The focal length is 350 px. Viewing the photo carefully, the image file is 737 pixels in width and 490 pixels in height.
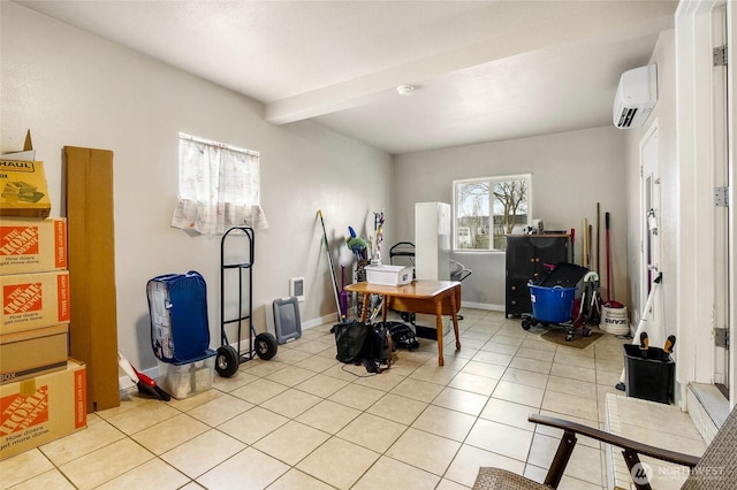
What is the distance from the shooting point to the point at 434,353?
12.3 feet

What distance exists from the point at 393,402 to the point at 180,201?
2.61 metres

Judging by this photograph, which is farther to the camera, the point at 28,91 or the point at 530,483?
the point at 28,91

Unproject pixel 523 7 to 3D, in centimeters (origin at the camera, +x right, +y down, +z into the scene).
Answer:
(107, -164, 239)

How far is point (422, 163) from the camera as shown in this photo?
657cm

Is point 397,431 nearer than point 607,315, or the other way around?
point 397,431

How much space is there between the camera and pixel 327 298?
5.11 meters

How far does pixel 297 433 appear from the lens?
88.4 inches

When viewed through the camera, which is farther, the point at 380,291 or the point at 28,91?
the point at 380,291

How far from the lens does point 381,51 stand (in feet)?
9.71

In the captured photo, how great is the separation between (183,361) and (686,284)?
11.4 feet

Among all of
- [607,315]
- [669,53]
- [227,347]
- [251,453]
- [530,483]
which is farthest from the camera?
[607,315]

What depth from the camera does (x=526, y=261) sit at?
513cm

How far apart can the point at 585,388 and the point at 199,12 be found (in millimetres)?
4113

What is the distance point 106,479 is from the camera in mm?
1802

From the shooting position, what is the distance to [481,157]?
5.97 metres

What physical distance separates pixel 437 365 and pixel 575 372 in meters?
1.26

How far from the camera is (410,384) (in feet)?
9.77

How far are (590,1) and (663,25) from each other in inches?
19.8

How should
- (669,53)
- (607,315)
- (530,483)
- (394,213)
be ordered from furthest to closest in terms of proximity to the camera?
(394,213) > (607,315) > (669,53) > (530,483)

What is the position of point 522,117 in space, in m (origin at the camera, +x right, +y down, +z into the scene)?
(2.06, -1.71, 4.64)

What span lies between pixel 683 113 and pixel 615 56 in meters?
1.43

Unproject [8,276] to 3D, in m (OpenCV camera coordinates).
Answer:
(-2.11, 0.19, 2.03)
